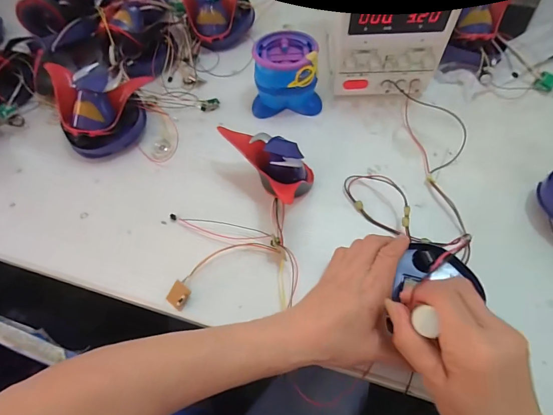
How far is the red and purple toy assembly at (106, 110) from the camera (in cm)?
44.1
